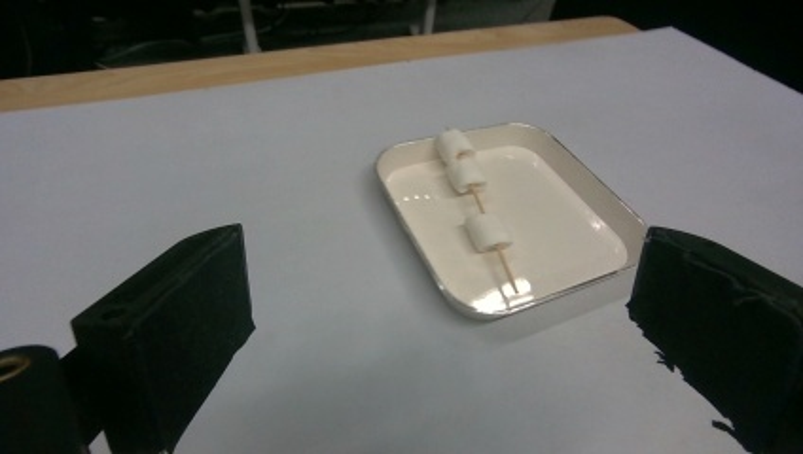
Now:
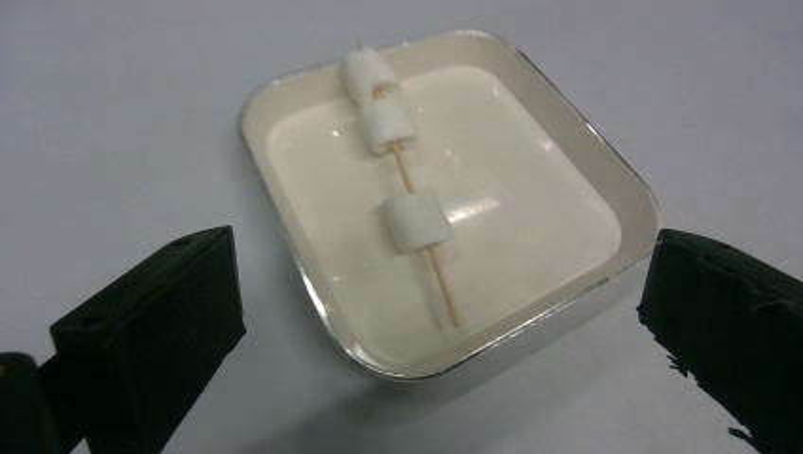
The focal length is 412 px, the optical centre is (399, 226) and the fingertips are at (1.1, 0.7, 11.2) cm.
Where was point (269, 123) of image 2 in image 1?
[388, 172]
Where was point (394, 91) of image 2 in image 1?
[471, 156]
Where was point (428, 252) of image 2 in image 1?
[497, 252]
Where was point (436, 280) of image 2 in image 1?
[502, 269]
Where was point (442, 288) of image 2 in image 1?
[506, 272]
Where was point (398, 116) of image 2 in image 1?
[475, 170]
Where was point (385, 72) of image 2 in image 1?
[466, 144]
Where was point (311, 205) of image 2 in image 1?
[417, 221]
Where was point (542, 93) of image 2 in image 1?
[568, 162]
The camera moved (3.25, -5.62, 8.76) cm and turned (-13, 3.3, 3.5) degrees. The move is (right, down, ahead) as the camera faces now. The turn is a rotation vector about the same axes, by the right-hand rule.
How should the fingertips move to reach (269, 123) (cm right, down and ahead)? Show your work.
In image 1: (388, 172)
Lens distortion: small
Corrected for the turn = (388, 172) rotated by (13, -3.3, -3.5) degrees = (356, 73)
Shift in x = 356 − 269 = 87 px
Pixels from centre = 356 − 399 = -43 px
Depth = (focal length × move right − pixels from centre × move ahead) / shift = (412 × 3.25 − (-43) × 8.76) / 87 = (1339 − (-376.68)) / 87 = 1715.68 / 87 = 19.7 cm
Right of the camera = (x − centre x) × depth / focal length = (269 − 399) × 19.7 / 412 = -6.2 cm
Down from the camera = (y − centre y) × depth / focal length = (123 − 226) × 19.7 / 412 = -4.9 cm
Offset = (right, down, depth) − fingertips = (-6.2, -4.9, 19.7) − (1.1, 0.7, 11.2) = (-7.3, -5.6, 8.5) cm
Between the fingers? no
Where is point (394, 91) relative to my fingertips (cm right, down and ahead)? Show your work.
In image 1: (471, 156)
Lens distortion: small
Corrected for the turn = (471, 156) rotated by (13, -3.3, -3.5) degrees = (443, 51)
Shift in x = 443 − 394 = 49 px
Pixels from centre = 443 − 399 = 44 px
Depth = (focal length × move right − pixels from centre × move ahead) / shift = (412 × 3.25 − 44 × 8.76) / 49 = (1339 − 385.44) / 49 = 953.56 / 49 = 19.5 cm
Right of the camera = (x − centre x) × depth / focal length = (394 − 399) × 19.5 / 412 = -0.2 cm
Down from the camera = (y − centre y) × depth / focal length = (91 − 226) × 19.5 / 412 = -6.4 cm
Offset = (right, down, depth) − fingertips = (-0.2, -6.4, 19.5) − (1.1, 0.7, 11.2) = (-1.3, -7.1, 8.3) cm
Between the fingers? no
